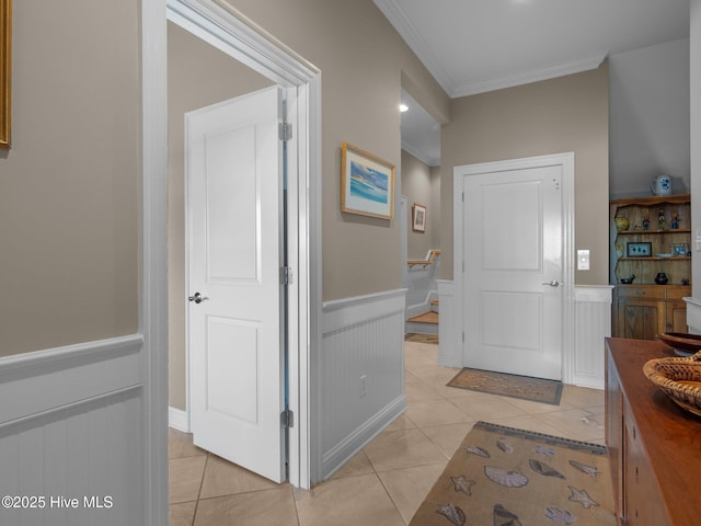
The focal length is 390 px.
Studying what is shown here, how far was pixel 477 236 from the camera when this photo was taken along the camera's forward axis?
3842 millimetres

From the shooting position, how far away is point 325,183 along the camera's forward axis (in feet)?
6.61

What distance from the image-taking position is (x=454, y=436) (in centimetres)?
244

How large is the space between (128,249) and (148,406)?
467 mm

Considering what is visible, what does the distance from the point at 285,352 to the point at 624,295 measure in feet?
11.5

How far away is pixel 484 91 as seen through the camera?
3.80 metres

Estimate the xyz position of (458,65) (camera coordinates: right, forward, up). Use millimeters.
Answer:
(964, 3439, 1766)

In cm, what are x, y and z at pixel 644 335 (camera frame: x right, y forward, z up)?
(282, 370, -70)

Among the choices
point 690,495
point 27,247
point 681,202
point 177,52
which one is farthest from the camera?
point 681,202

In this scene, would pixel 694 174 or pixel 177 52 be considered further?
pixel 177 52

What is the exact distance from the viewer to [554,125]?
3500mm

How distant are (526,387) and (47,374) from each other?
3.41 meters

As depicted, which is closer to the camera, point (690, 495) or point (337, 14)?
point (690, 495)

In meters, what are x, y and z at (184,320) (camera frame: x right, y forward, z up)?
(-1.07, 2.49, -0.37)

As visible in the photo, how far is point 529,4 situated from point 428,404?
2.94 metres

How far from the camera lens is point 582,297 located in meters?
3.41

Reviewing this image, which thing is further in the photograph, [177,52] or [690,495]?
[177,52]

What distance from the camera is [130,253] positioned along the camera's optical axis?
110cm

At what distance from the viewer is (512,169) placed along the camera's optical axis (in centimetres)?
366

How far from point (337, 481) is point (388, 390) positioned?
0.80 meters

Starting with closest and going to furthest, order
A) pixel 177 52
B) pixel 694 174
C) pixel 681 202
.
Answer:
pixel 694 174 < pixel 177 52 < pixel 681 202

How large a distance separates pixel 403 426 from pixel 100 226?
7.32 ft

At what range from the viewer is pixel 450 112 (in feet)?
13.0
